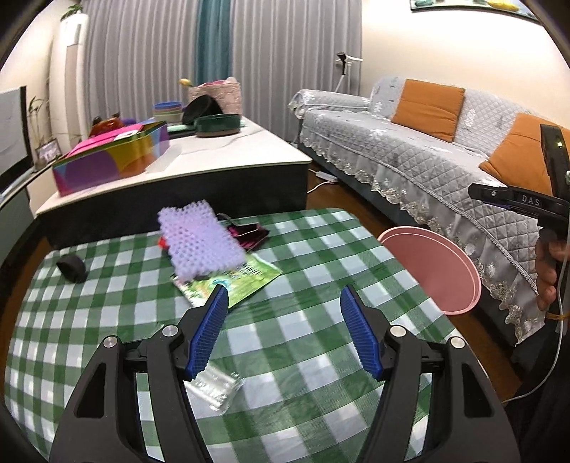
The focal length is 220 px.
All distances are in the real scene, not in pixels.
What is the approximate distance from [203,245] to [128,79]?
217.7 centimetres

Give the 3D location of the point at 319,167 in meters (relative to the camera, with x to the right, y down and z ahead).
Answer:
(0.243, -0.462, 1.512)

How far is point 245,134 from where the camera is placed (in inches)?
22.45

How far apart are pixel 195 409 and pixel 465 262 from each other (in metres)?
0.532

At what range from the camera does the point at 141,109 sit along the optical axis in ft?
4.837

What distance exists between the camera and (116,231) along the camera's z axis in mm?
314

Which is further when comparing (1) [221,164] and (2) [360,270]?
(1) [221,164]

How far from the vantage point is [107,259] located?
0.916 ft

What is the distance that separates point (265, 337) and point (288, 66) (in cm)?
228.9

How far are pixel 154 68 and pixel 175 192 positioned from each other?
1995 mm

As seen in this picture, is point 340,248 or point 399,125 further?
point 399,125

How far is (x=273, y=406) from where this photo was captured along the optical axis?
0.147 m

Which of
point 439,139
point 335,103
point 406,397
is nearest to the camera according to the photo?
point 406,397

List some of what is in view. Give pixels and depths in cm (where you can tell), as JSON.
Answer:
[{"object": "clear plastic wrapper", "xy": [216, 386]}, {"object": "colourful box", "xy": [110, 157], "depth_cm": 27.4}, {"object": "dark red packet", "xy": [249, 233], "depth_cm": 32.5}, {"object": "white-topped low cabinet", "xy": [214, 160], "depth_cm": 35.9}, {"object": "green wrapper", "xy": [232, 281], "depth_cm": 25.2}, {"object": "green checked tablecloth", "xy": [321, 256], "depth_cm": 31.2}]

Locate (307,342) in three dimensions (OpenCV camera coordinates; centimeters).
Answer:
(2.3, 11.3, 20.4)

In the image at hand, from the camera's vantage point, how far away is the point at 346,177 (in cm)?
116.2

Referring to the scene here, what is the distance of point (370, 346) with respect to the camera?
71 millimetres

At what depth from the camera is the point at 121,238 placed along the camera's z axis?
1.038 feet
